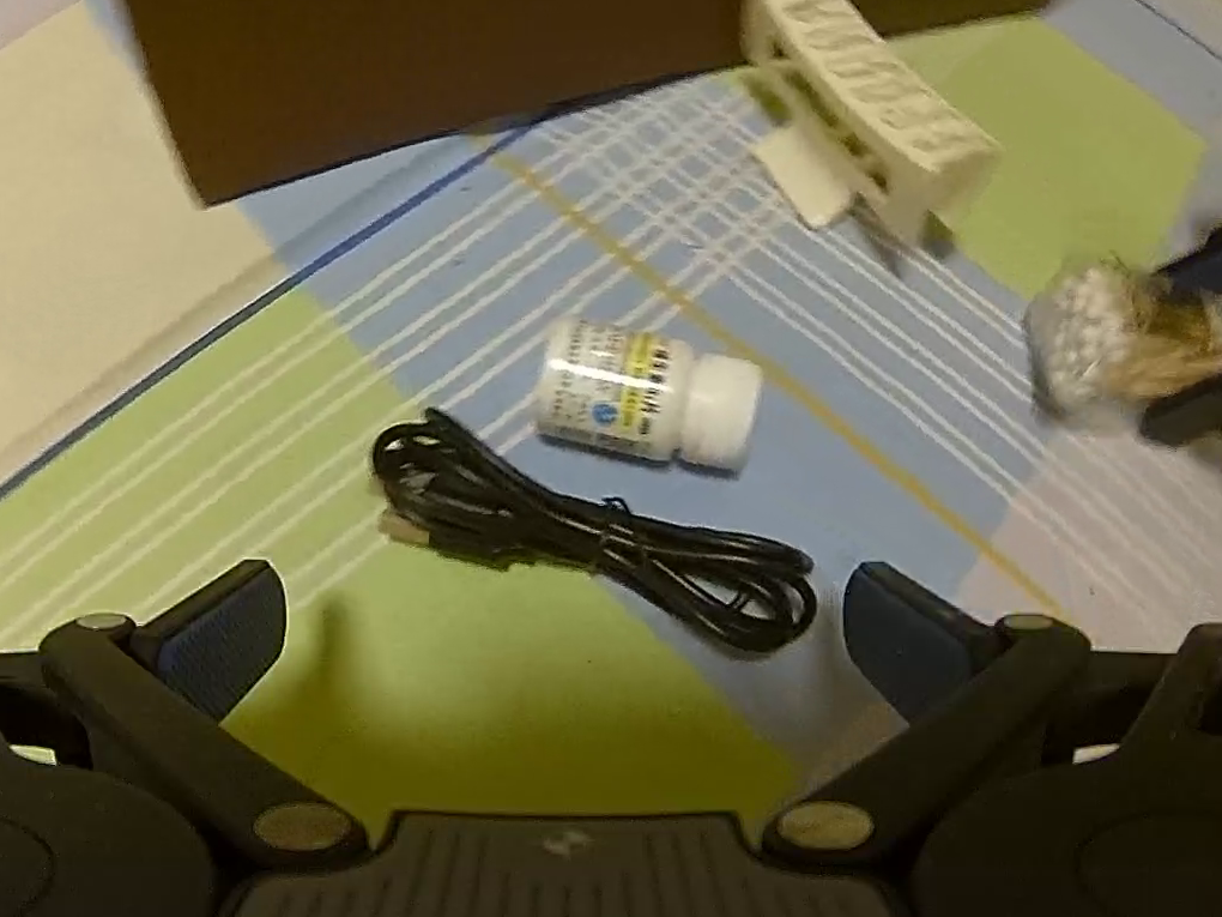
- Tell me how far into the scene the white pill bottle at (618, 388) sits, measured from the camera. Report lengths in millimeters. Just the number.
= 185
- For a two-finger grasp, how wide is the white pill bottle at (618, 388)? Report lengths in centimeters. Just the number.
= 2.6
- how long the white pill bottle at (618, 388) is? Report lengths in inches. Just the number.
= 1.8
